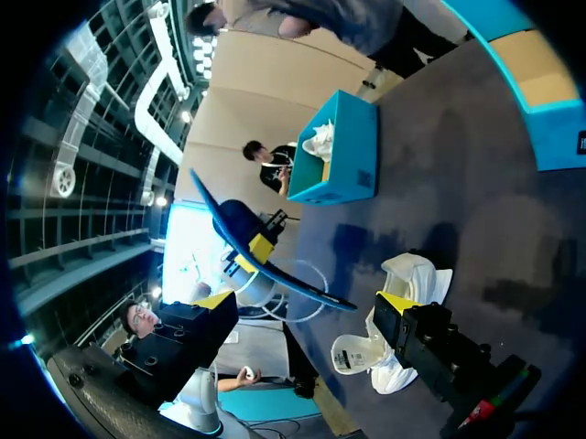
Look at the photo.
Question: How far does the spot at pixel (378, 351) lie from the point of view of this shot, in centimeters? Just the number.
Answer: 24.5

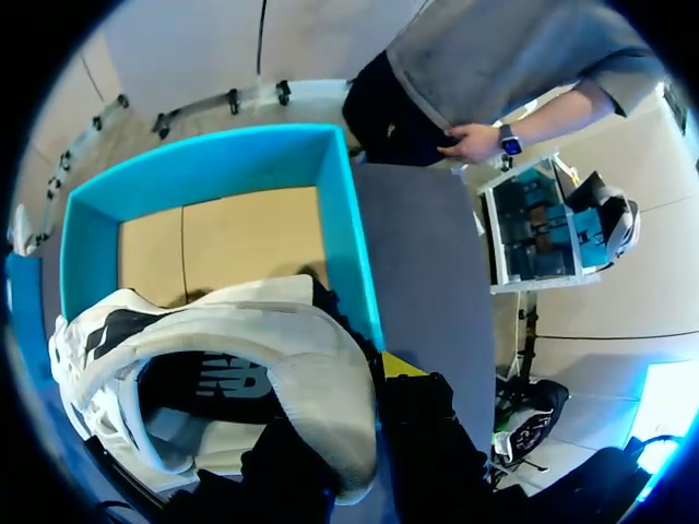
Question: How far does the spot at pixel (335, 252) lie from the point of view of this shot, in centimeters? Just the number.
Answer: 26.1

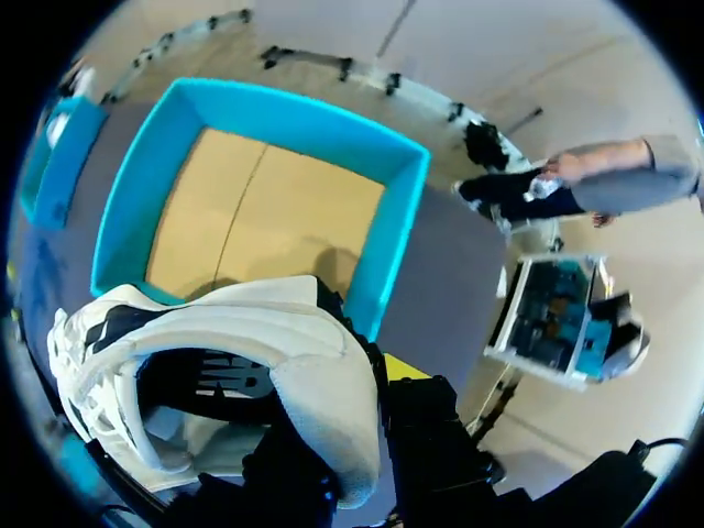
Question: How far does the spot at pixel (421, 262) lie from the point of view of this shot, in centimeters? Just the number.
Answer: 41.1

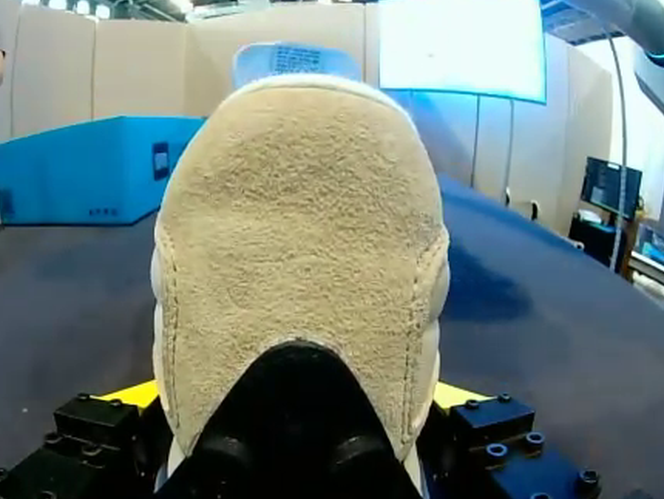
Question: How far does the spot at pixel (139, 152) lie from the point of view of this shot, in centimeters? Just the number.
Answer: 36.1

